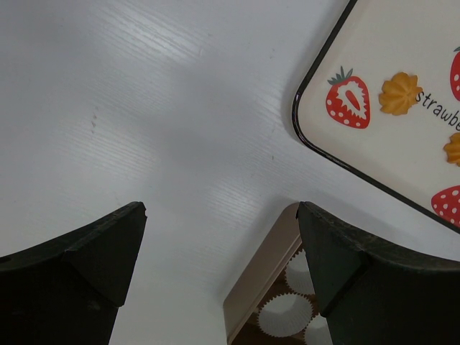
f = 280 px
Which side, right or left, should the arm veer to deliberately nudge the orange-yellow cookie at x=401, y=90?
a) left b) right
b) right
If the orange-yellow cookie must end up exactly halfway across the photo, which way does it travel, right or left?
a) right b) left
b) left
